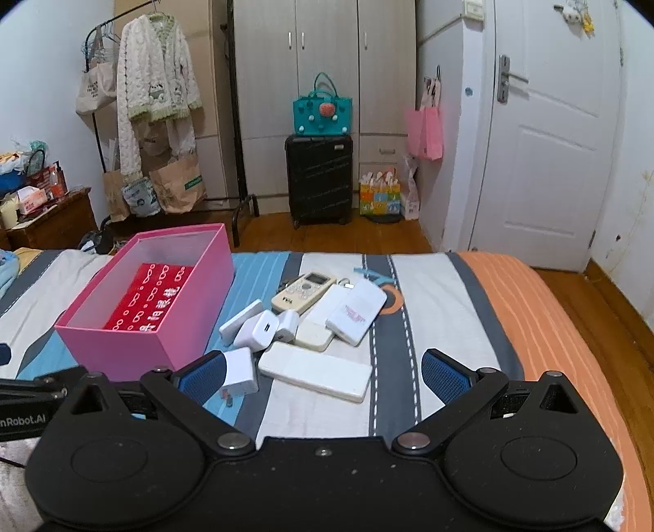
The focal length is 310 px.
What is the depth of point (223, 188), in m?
1.848
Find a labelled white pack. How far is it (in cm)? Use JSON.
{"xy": [355, 311], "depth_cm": 44.2}
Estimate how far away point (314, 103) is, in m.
1.364
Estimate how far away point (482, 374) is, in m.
0.085
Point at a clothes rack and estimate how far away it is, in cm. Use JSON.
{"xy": [99, 142], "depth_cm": 140.3}
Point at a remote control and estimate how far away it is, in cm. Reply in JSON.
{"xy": [304, 290], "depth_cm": 50.8}
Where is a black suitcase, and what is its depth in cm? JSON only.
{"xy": [319, 180], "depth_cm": 159.0}
